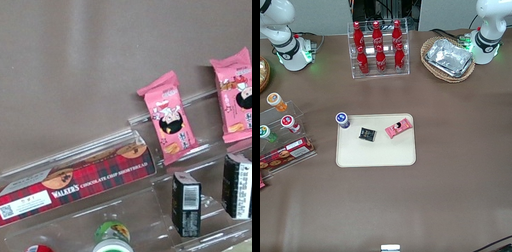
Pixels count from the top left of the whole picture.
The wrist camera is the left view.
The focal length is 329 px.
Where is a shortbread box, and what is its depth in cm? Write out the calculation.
Position in the image: (70, 185)
Endpoints: (63, 169), (74, 201)
Apparent span = √((74 - 63)² + (201 - 169)²) = 34 px
Actual span ≈ 4.7 cm
Distance = focal length × actual span / apparent span = 329 × 4.7 / 34 = 45.5 cm
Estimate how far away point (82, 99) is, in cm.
52.7
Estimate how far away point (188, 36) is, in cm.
50.6
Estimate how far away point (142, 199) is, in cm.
54.6
